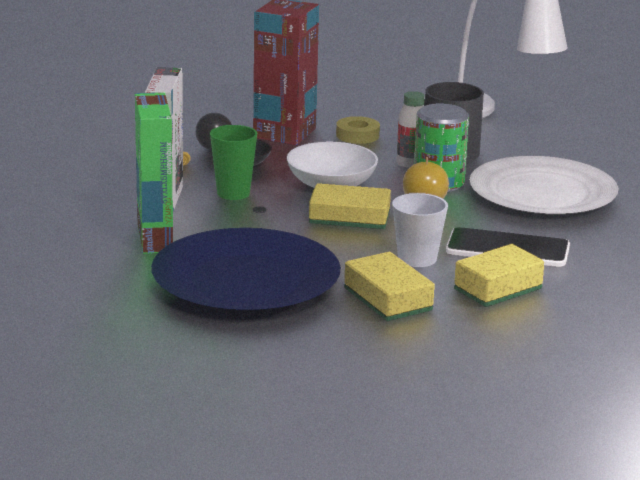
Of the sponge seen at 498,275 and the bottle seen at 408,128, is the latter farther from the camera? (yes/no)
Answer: Yes.
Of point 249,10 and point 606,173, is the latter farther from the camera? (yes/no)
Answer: No.
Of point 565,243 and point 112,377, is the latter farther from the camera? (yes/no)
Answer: No.
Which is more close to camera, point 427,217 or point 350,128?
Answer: Should be point 427,217.
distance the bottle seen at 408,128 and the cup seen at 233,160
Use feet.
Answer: That's roughly 0.9 feet.
